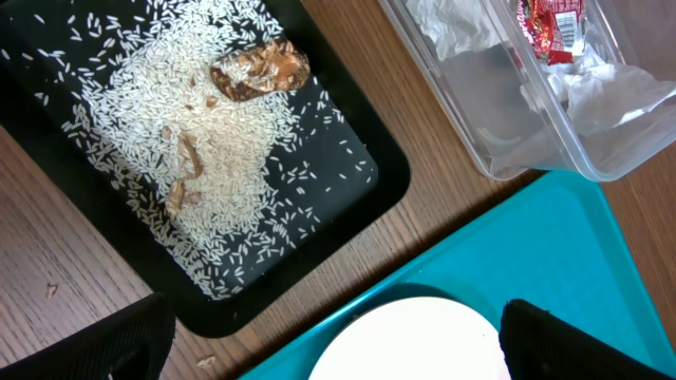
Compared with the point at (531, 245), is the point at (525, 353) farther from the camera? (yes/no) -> no
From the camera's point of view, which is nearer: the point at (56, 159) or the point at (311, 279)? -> point at (56, 159)
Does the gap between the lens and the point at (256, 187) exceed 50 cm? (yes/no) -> no
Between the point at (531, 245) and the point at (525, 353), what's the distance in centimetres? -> 26.7
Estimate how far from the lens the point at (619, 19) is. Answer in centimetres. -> 30.3
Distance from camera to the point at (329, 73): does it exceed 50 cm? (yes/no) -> no
